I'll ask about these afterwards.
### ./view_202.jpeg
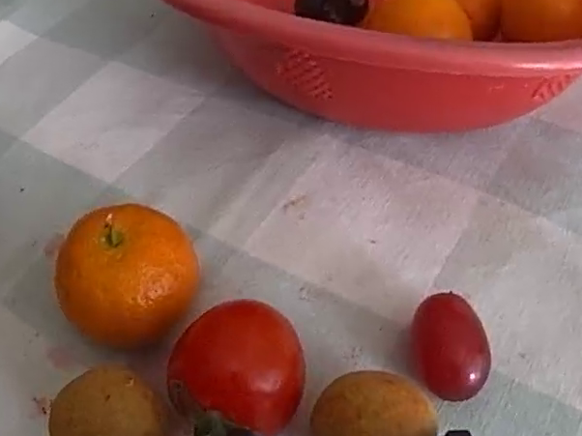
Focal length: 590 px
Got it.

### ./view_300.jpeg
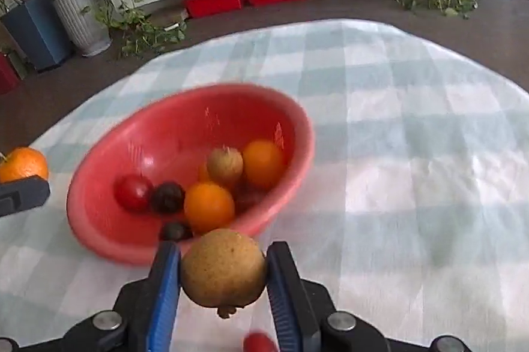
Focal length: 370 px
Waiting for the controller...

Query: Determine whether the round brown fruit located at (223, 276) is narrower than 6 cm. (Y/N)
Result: Y
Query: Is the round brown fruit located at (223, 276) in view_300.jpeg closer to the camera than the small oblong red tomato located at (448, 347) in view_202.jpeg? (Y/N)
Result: Y
